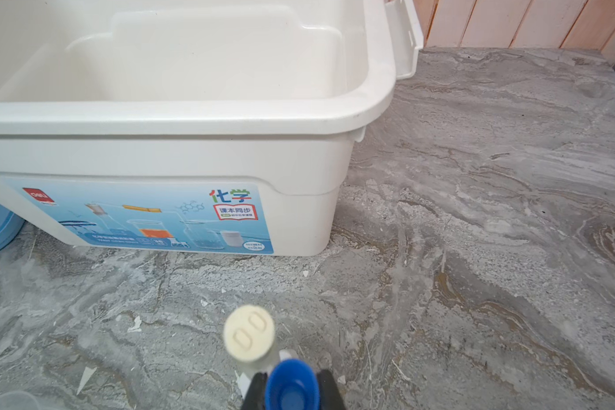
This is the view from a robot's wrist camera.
how far should the hand go to the side and up or down to be in front of the white bin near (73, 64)
Give it in cm.
Answer:
Left 22.9 cm; up 8.3 cm
Give the distance from the end effector fingertips to the blue cap near (291, 395). Give it in cm.
Answer:
1.5 cm
how far do I still have to push forward to be even with the white bin
Give it in cm.
Answer:
29.7 cm
